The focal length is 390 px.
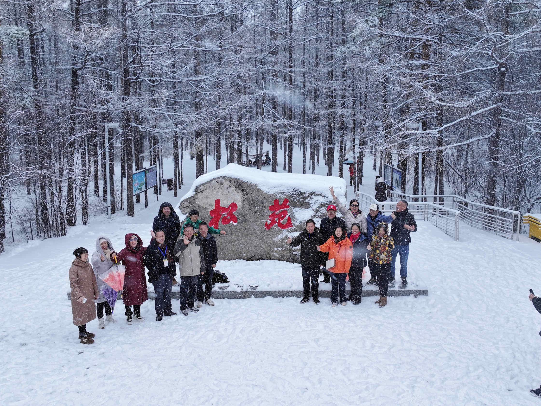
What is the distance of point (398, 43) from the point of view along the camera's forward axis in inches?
784

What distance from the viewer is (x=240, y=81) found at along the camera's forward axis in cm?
2259

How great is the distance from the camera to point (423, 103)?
17.2m

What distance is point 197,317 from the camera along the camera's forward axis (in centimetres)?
681

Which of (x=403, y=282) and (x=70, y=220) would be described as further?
(x=70, y=220)

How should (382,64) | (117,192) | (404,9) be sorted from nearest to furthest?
(382,64), (404,9), (117,192)

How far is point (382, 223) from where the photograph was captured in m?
7.06

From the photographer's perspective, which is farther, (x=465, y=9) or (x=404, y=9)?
(x=404, y=9)

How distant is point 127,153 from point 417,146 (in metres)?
12.8

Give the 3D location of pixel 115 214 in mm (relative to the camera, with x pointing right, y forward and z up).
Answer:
(-7320, 18767, -526)

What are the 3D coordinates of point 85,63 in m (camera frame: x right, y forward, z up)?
(-7.41, 15.89, 5.58)

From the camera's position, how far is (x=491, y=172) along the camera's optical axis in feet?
49.0

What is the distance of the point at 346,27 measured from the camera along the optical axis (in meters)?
25.3

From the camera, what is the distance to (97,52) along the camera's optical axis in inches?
653

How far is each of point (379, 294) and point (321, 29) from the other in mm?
27388

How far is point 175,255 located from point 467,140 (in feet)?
39.3

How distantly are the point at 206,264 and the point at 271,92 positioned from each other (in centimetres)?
1771

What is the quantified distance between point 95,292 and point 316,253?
3.63 meters

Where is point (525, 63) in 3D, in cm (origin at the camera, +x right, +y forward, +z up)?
(1218, 1838, 664)

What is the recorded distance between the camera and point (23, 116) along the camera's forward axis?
1535cm

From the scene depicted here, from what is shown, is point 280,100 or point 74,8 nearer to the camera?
point 74,8

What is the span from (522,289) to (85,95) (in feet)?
60.7

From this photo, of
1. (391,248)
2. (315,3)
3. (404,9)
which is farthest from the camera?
(315,3)
